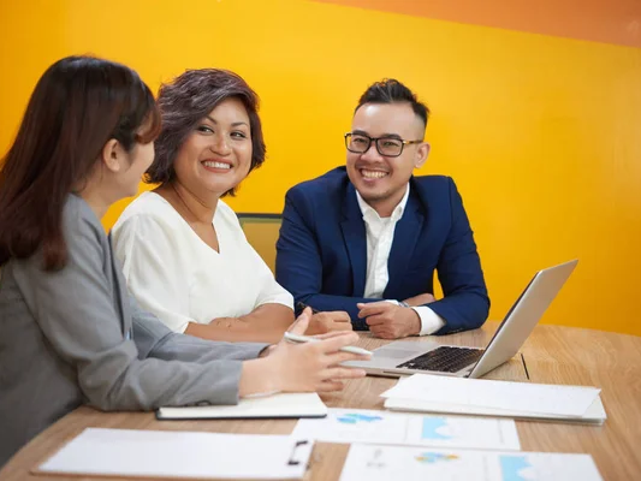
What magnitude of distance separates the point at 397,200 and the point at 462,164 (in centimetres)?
119

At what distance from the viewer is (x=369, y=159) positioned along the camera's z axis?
118 inches

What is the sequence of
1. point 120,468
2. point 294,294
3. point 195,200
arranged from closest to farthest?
point 120,468
point 195,200
point 294,294

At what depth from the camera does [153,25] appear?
12.6 feet

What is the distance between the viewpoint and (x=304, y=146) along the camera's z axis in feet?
13.1

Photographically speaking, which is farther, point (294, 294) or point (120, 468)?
point (294, 294)

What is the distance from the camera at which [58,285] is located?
1.38 meters

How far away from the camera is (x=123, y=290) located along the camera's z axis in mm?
1511

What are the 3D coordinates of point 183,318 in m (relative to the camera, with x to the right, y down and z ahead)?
(-0.32, 0.18, 2.02)

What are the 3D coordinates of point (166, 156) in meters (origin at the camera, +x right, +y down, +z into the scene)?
(-0.40, -0.22, 2.25)

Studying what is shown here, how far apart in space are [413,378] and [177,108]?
3.31ft

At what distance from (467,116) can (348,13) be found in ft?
2.45

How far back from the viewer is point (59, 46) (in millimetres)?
3812

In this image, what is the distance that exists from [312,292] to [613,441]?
4.92ft

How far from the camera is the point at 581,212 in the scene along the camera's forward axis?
4.22 m

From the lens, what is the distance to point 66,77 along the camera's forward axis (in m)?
1.47

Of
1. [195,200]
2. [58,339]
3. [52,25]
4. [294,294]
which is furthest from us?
[52,25]

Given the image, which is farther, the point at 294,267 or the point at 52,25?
the point at 52,25

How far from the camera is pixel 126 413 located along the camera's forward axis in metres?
1.41

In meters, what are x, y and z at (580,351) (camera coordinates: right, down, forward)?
(0.67, 0.29, 2.21)

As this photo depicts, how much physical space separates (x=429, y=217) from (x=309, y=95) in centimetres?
124

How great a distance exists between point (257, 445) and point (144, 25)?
2.98 m

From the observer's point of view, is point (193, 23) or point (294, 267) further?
point (193, 23)
